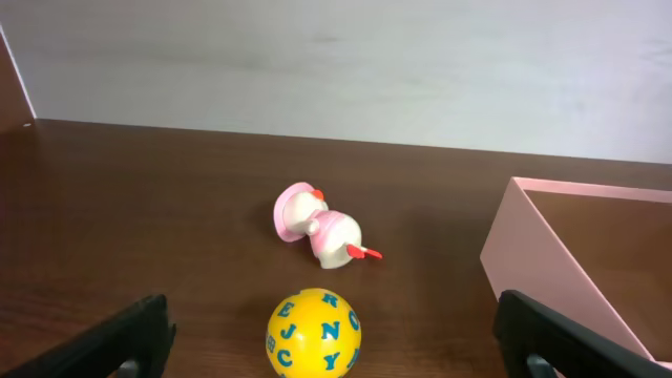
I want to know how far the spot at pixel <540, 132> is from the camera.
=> About 612 millimeters
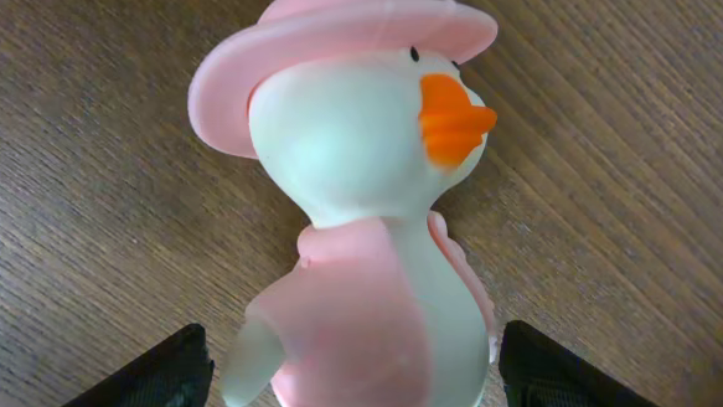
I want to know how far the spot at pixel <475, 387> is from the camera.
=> About 87 millimeters
